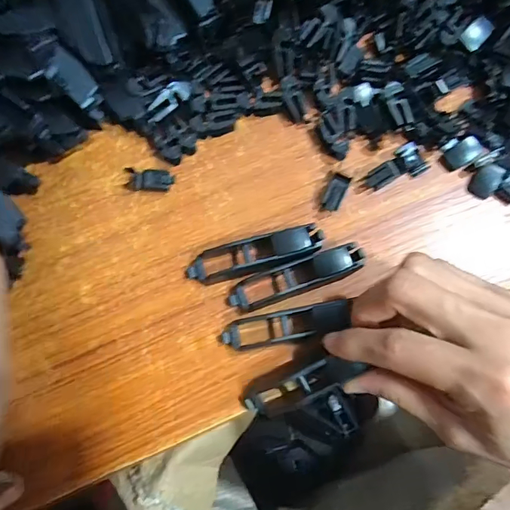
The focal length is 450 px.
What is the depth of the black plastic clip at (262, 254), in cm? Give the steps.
Opposite edges: (184, 274), (323, 236)
True size ~ 8.0 cm
Size in pixels = sqrt((323 - 184)**2 + (274 - 236)**2) = 144 px
Depth = focal length * true size / size in pixels = 450 * 8.0 / 144 = 25.0 cm
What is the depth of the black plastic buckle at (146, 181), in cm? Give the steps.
Opposite edges: (128, 179), (174, 180)
True size ~ 2.7 cm
Size in pixels = sqrt((174 - 128)**2 + (180 - 179)**2) = 46 px
Depth = focal length * true size / size in pixels = 450 * 2.7 / 46 = 26.4 cm
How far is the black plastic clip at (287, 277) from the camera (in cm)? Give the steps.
Opposite edges: (225, 302), (363, 252)
True size ~ 8.0 cm
Size in pixels = sqrt((363 - 225)**2 + (302 - 252)**2) = 147 px
Depth = focal length * true size / size in pixels = 450 * 8.0 / 147 = 24.5 cm
